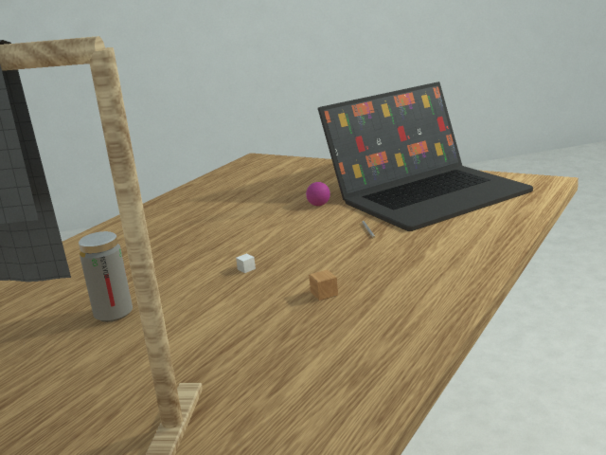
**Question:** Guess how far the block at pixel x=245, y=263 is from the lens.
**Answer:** about 1.20 m

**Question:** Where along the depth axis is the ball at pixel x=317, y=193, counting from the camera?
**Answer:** about 1.46 m

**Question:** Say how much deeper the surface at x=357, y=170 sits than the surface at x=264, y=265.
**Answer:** about 0.28 m

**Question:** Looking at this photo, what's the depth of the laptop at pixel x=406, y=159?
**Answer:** about 1.56 m

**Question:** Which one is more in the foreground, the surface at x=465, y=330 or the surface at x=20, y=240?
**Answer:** the surface at x=20, y=240

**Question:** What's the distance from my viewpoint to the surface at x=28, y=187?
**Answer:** about 0.70 m

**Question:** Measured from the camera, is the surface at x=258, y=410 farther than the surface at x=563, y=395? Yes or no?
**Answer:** no

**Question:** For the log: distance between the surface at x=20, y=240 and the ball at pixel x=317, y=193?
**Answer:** about 0.78 m

